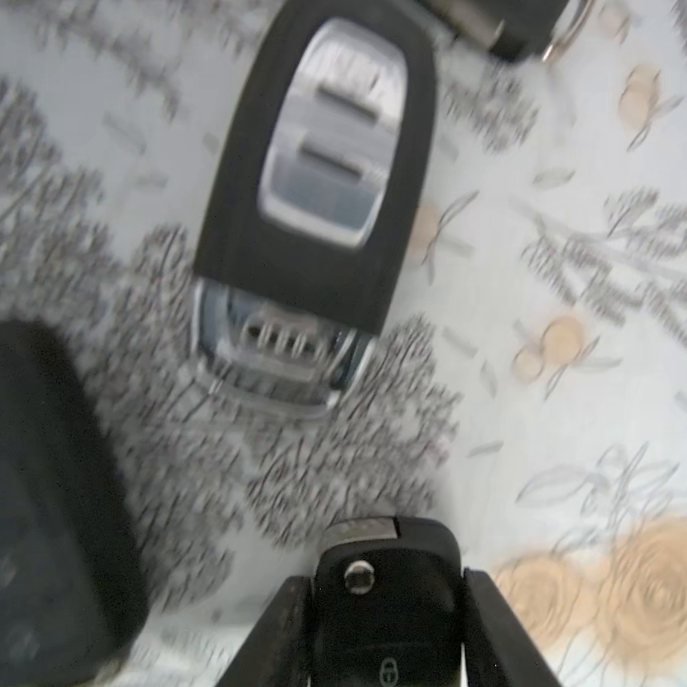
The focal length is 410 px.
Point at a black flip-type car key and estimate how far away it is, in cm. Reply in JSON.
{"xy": [387, 582], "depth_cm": 8.2}
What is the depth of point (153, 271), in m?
0.085
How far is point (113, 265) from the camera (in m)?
0.083
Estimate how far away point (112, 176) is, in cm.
8.2
